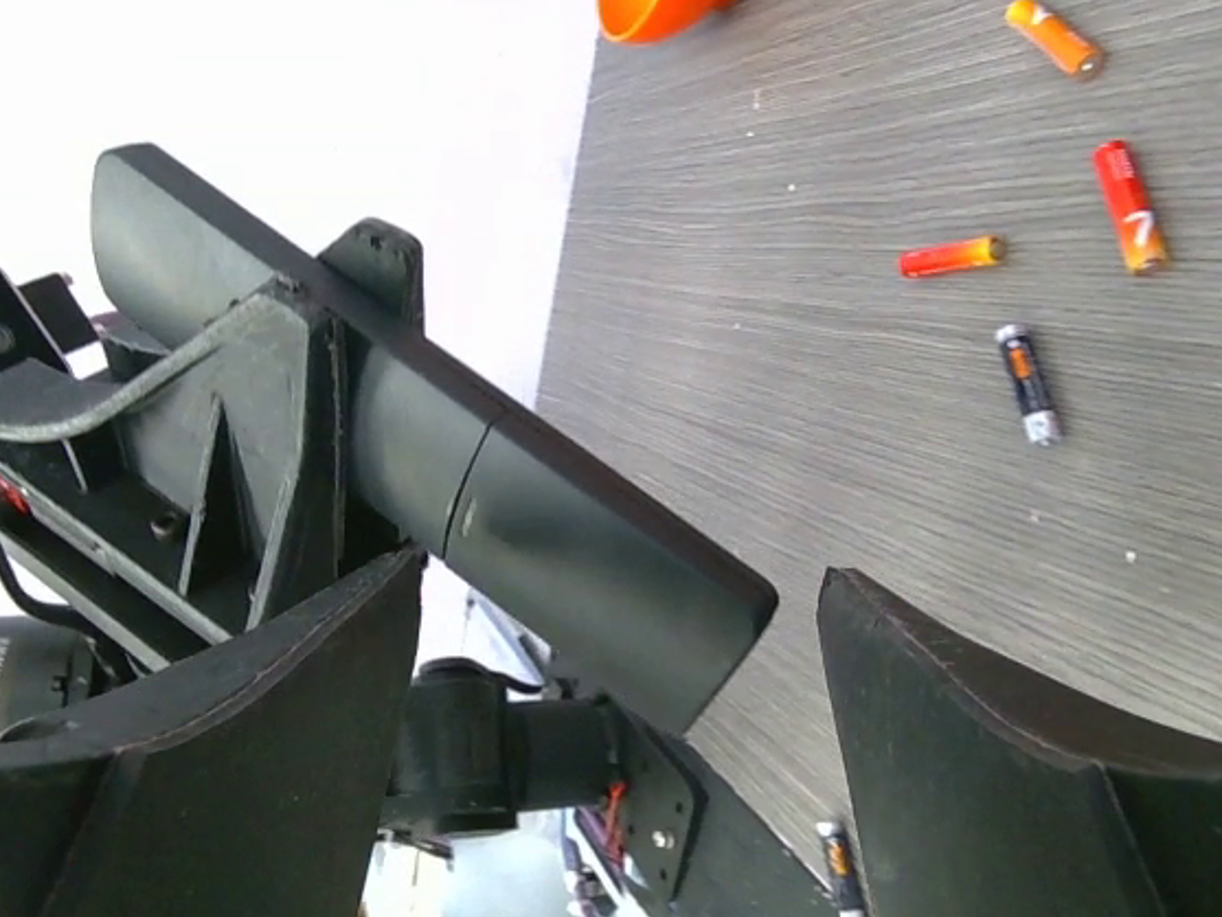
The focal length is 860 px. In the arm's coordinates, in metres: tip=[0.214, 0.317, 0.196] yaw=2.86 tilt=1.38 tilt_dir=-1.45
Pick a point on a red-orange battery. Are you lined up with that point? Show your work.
Red-orange battery: at (1135, 218)
Going straight down, the gripper lands at: (616, 583)
Offset right in the picture ≈ 0.002 m
Offset up in the picture ≈ 0.116 m
Picture right, in the arm's axes = (cos(yaw), sin(yaw)) = (cos(2.86), sin(2.86)) = (-0.961, 0.278)
Picture up, in the arm's axes = (-sin(yaw), cos(yaw)) = (-0.278, -0.961)
Move = offset right × picture right + offset up × picture up = 0.002 × (-0.961, 0.278) + 0.116 × (-0.278, -0.961) = (-0.034, -0.111) m
New position = tip + move = (0.214, 0.317) + (-0.034, -0.111) = (0.180, 0.206) m
Distance to move = √((-0.034)² + (-0.111)²) = 0.116 m
Lined up (within 0.02 m)? 0.116 ≥ 0.02, so no
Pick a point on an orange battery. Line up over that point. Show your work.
Orange battery: at (1041, 25)
Going straight down, the gripper lands at: (616, 583)
Offset right in the picture ≈ -0.016 m (as if seen from straight overhead; perspective puts the point's pixel right of the landing spot)
Offset up in the picture ≈ 0.196 m
Picture right, in the arm's axes = (cos(yaw), sin(yaw)) = (cos(2.86), sin(2.86)) = (-0.961, 0.278)
Picture up, in the arm's axes = (-sin(yaw), cos(yaw)) = (-0.278, -0.961)
Move = offset right × picture right + offset up × picture up = -0.016 × (-0.961, 0.278) + 0.196 × (-0.278, -0.961) = (-0.039, -0.193) m
New position = tip + move = (0.214, 0.317) + (-0.039, -0.193) = (0.175, 0.124) m
Distance to move = √((-0.039)² + (-0.193)²) = 0.197 m
Lined up already (within 0.02 m)? 0.197 ≥ 0.02, so no
